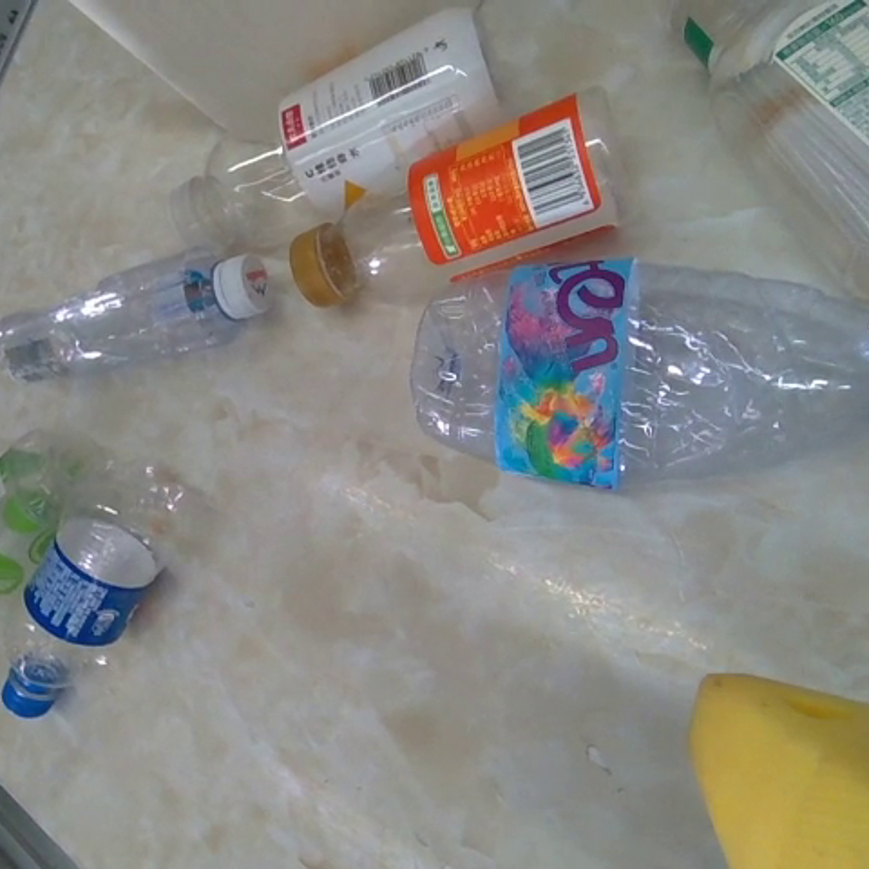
In image terms, which way, right or left, should the gripper shift to go from the orange-labelled bottle at (x=509, y=181) over to the blue-capped bottle at (x=84, y=598)? Answer: left
Looking at the front of a transparency of this image, is the orange-labelled bottle at (x=509, y=181) on the left or right of the blue-capped bottle at (x=84, y=598)? Answer: right
